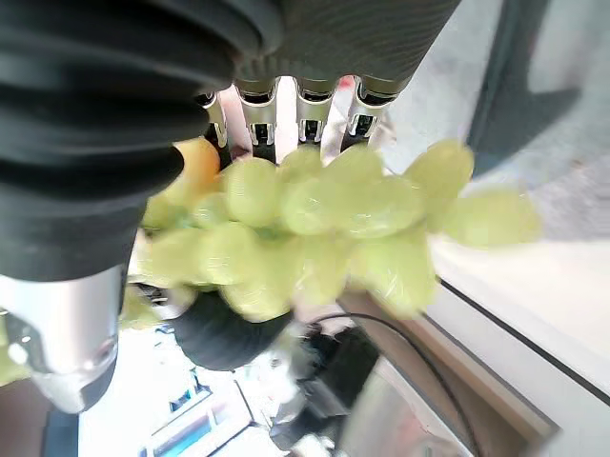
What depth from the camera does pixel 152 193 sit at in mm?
61

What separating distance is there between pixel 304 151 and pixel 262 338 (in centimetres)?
10.6

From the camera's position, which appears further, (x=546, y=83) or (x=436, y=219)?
(x=546, y=83)

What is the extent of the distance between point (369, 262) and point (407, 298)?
0.018 meters

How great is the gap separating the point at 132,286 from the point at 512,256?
4.324ft

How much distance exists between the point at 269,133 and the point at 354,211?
80mm

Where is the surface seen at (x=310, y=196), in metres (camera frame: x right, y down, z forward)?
(0.007, -0.016, 0.103)

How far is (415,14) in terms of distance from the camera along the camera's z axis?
6.8 centimetres

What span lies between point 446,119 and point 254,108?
0.637 m

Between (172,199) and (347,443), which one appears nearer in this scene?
(172,199)

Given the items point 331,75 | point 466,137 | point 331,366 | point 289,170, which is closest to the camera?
point 331,75

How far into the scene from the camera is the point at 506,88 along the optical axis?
499 mm

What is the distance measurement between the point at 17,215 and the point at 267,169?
0.078 m

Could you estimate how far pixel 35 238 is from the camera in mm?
51

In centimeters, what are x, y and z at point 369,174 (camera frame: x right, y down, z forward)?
(2.6, -2.3, 10.1)

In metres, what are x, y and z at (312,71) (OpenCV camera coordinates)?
(0.006, -0.049, 0.087)

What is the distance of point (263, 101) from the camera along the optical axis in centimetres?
12.3

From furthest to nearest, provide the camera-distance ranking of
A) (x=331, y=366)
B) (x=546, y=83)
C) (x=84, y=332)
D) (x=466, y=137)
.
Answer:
(x=466, y=137), (x=546, y=83), (x=331, y=366), (x=84, y=332)

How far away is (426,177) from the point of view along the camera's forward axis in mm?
106

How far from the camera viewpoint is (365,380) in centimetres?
15.9

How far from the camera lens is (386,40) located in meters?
0.075

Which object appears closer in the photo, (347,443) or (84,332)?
(84,332)

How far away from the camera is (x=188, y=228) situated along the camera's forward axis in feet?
0.387
